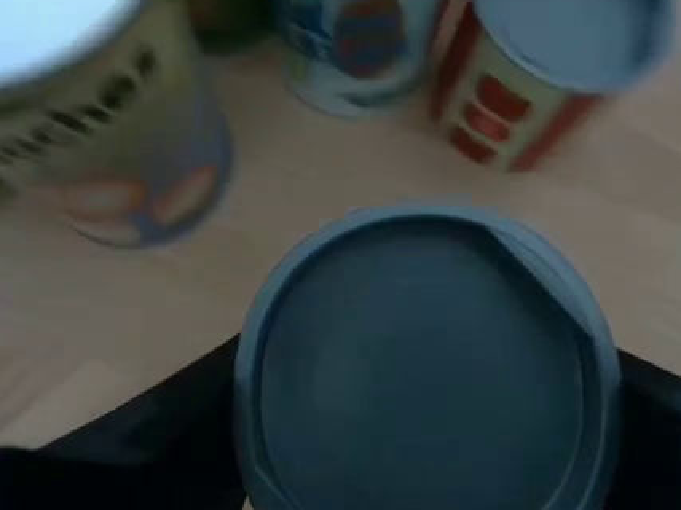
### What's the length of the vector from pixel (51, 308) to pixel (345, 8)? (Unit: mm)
about 134 mm

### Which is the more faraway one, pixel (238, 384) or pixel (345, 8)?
pixel (345, 8)

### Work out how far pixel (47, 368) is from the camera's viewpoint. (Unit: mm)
about 172 mm

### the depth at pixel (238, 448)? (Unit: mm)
about 81 mm

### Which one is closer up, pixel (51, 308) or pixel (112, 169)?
pixel (112, 169)

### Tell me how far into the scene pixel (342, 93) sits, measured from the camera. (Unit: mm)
about 183 mm

